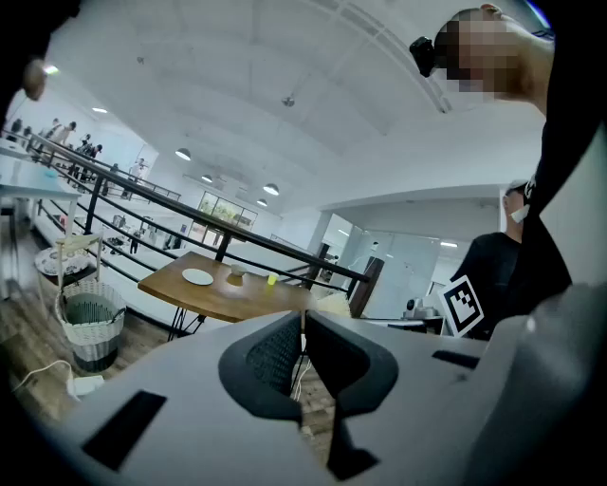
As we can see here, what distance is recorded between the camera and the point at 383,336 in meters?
0.062

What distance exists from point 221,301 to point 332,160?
4199 millimetres

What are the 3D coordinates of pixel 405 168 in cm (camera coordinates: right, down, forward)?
(150.9, -108.2, 172.4)

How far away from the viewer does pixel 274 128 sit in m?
3.133

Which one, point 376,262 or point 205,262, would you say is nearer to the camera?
point 205,262

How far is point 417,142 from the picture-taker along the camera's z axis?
5.043 ft

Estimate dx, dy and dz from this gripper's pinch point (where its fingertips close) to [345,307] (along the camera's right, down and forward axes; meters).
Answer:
(0.049, 0.034, 0.068)

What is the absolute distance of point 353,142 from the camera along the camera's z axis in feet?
9.344

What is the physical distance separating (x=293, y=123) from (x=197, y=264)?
3.712 m

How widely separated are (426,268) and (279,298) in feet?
11.647

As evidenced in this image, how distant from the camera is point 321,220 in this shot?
410.7cm

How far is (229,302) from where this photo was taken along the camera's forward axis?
1.879 feet

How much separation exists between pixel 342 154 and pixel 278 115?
6.197ft

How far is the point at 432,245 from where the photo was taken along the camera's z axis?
2.751m

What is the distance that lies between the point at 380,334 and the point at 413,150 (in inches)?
103.46

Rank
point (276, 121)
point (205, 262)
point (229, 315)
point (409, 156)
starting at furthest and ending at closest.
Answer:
point (276, 121) → point (409, 156) → point (205, 262) → point (229, 315)

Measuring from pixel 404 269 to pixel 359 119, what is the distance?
3.538 m

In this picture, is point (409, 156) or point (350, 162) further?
point (350, 162)

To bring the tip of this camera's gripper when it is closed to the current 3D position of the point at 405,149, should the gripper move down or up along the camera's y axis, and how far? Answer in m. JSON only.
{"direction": "up", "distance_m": 1.509}

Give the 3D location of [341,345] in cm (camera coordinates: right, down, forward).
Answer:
(2.1, 5.6, 6.6)

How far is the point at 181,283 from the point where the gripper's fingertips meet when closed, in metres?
0.678

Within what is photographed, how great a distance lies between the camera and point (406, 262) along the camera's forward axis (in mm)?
3192

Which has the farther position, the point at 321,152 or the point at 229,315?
the point at 321,152

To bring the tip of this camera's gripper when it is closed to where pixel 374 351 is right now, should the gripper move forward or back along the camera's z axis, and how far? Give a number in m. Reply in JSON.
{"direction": "back", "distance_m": 0.058}

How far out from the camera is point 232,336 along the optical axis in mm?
66

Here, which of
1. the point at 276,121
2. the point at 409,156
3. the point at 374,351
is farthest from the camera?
the point at 276,121

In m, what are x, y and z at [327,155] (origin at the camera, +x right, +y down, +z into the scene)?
(0.666, -2.349, 3.527)
